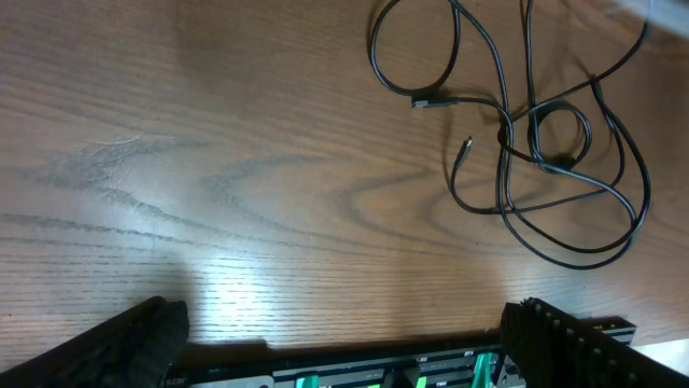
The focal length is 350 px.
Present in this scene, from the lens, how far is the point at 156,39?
245 mm

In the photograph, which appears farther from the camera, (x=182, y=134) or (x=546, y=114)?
(x=546, y=114)

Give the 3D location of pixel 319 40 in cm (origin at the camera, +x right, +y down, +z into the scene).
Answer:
(-2.3, -12.6, 28.5)

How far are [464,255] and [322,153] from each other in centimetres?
21.7

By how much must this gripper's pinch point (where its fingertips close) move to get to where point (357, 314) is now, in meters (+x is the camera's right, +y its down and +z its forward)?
(0.013, 0.094, 0.280)

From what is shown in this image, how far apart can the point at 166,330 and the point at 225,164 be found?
207 mm

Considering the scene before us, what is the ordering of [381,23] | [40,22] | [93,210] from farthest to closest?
[381,23]
[93,210]
[40,22]

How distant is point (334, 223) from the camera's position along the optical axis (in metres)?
0.335

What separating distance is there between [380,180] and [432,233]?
0.092m

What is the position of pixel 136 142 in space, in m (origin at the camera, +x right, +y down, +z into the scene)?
(-0.156, -0.039, 0.257)

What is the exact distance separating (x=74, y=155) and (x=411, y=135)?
0.904 feet

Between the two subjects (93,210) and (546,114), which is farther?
(546,114)

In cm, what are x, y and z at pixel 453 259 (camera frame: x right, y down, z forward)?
(12.4, 7.4, 40.5)

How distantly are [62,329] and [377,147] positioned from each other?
300 mm

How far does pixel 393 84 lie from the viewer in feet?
1.046

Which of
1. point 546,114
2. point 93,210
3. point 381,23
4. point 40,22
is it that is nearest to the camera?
point 40,22

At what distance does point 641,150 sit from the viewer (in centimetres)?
48.2

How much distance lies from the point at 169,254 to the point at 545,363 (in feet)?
0.925

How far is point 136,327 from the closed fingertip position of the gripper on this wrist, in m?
0.050

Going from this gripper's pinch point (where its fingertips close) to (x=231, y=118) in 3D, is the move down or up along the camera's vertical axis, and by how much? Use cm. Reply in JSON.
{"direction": "up", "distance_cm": 9.5}

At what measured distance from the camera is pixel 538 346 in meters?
0.085

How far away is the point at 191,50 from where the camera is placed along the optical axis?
0.254 m

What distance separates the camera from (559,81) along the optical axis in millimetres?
393

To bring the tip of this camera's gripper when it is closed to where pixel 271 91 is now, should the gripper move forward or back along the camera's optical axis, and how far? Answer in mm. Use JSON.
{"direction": "forward", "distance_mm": 187}

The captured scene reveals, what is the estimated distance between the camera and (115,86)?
0.797 feet

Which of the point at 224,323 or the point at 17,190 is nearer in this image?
the point at 17,190

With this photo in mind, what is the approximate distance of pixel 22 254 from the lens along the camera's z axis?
9.82 inches
